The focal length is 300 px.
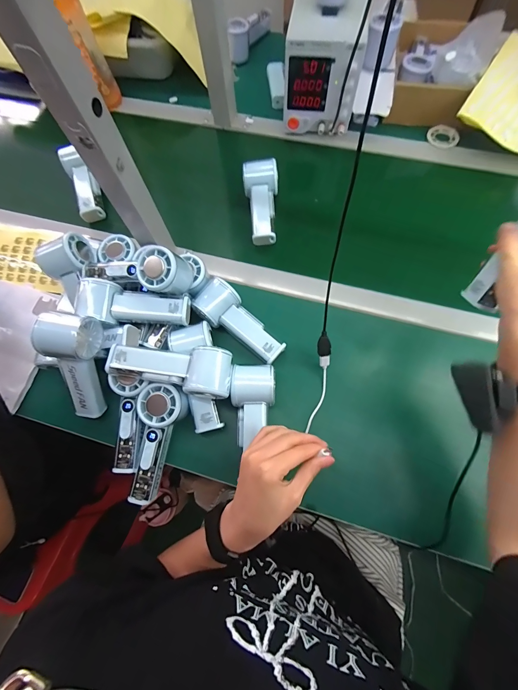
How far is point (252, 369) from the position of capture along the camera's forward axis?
405 millimetres

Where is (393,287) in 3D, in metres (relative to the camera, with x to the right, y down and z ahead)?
(0.264, -0.112, 0.588)

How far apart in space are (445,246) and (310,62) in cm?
38.8

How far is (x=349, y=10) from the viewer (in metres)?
0.510

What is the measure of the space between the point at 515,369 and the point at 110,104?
87.9cm

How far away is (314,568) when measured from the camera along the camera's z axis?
441 millimetres

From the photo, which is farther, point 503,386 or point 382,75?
point 382,75

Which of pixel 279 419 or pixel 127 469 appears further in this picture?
pixel 279 419

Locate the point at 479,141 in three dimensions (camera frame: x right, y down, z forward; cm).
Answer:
(40.7, -37.6, 55.4)

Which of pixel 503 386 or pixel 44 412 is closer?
pixel 503 386

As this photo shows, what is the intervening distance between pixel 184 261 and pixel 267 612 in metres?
0.423

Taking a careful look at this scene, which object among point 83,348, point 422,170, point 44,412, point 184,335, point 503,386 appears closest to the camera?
point 503,386

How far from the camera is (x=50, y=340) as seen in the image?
360 millimetres

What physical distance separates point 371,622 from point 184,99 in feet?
3.421

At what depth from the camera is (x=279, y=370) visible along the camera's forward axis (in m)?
0.475

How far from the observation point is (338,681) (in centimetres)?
22.7

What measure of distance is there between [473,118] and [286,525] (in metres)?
0.747

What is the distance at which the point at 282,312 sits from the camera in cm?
48.1

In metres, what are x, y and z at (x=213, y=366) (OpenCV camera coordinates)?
(-0.057, 0.027, 0.375)

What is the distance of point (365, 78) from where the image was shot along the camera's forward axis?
568 mm

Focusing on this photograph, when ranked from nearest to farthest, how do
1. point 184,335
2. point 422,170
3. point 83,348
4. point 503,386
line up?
point 503,386 → point 83,348 → point 184,335 → point 422,170

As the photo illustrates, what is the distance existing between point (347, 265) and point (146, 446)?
19.81 inches

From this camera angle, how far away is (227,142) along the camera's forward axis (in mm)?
682
